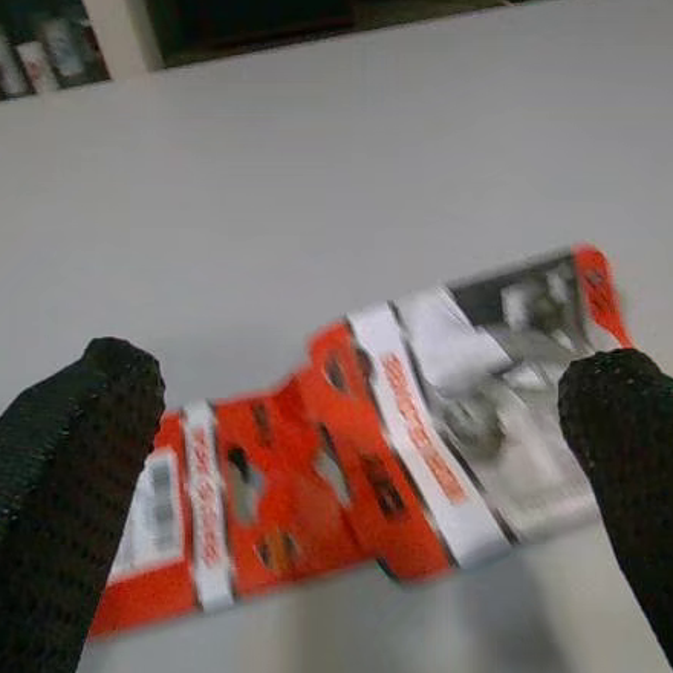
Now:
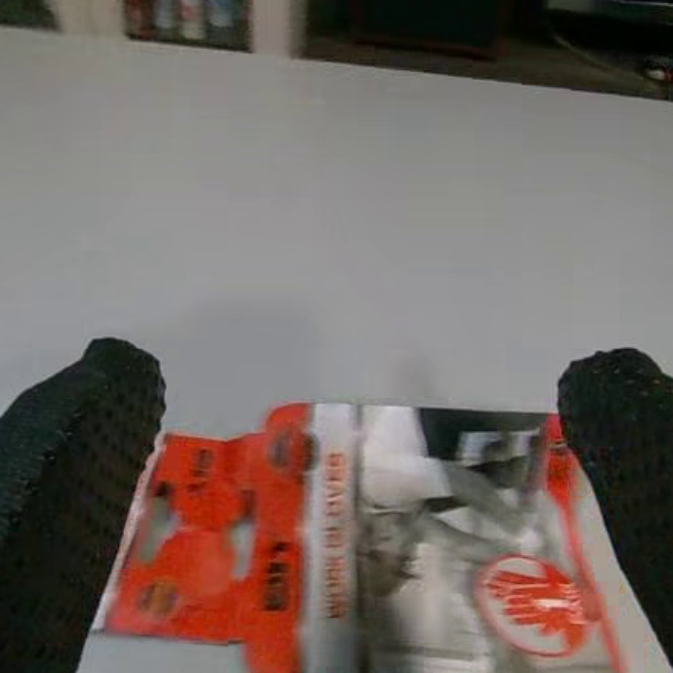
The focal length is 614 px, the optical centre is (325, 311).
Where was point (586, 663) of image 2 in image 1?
out of view
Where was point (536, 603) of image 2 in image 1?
hidden
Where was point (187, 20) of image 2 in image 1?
[36, 78]
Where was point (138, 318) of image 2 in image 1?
hidden
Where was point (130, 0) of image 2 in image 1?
out of view
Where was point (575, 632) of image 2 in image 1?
out of view
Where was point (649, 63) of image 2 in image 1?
out of view
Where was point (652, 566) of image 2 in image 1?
on the gripper
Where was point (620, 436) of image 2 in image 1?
on the gripper
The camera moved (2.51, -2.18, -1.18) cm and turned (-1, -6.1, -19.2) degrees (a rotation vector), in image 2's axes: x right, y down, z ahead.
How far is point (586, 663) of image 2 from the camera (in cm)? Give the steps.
In image 1: out of view, so can't triangulate
Depth by eye ≈ 12.8 cm
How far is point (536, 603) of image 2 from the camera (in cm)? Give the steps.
In image 1: hidden, so can't triangulate
Depth by eye ≈ 13.8 cm
